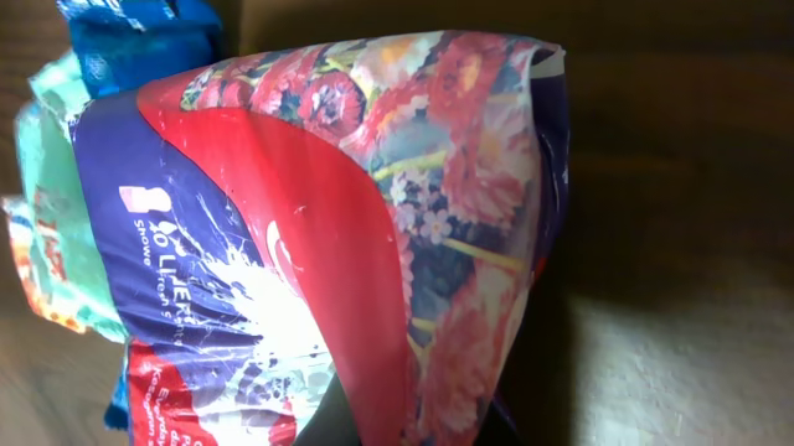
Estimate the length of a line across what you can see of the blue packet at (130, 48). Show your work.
Actual span ≈ 4.9 cm
Opposite edges: (73, 48), (215, 48)
Apparent span = 215 - 73 = 142 px
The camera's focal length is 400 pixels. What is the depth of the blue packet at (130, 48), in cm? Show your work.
Depth = focal length · actual span / apparent span = 400 · 4.9 / 142 = 13.8 cm
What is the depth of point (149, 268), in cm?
9.9
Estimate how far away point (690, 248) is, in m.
0.083
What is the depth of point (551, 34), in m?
0.088
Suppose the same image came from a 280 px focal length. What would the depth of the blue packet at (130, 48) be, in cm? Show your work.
Depth = focal length · actual span / apparent span = 280 · 4.9 / 142 = 9.7 cm
